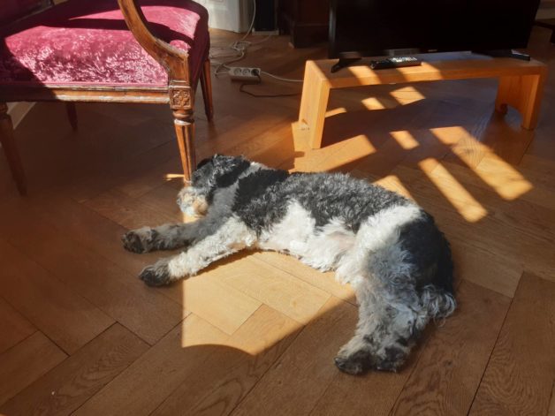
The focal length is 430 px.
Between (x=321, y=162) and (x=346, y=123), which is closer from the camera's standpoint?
(x=321, y=162)

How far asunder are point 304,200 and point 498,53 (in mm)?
1545

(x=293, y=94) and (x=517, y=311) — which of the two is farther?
(x=293, y=94)

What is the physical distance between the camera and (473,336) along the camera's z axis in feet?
3.60

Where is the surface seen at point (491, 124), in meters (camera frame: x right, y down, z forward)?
(1.08, -0.42, 2.19)

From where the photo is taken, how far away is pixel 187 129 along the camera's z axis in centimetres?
141

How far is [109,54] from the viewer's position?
130 cm

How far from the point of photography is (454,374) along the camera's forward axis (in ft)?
3.31

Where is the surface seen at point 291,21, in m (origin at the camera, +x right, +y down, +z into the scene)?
(0.10, -1.42, 3.30)

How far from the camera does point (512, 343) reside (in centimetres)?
109

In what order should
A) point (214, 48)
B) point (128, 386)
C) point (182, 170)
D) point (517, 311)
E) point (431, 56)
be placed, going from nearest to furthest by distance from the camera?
point (128, 386)
point (517, 311)
point (182, 170)
point (431, 56)
point (214, 48)

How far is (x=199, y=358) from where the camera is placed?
1.03 m

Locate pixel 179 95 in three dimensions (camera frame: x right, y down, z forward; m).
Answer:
(-0.30, -0.35, 1.34)

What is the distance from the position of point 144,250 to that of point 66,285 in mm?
233

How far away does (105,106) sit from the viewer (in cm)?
229

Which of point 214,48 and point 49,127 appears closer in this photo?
point 49,127

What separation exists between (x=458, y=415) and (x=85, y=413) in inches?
31.0

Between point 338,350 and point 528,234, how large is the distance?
841mm

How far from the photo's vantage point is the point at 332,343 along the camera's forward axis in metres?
1.07

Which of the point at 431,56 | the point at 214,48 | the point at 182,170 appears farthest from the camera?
the point at 214,48

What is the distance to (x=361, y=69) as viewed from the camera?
77.3 inches

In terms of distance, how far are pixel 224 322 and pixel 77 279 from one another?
1.48 ft

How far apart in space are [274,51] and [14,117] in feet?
5.93
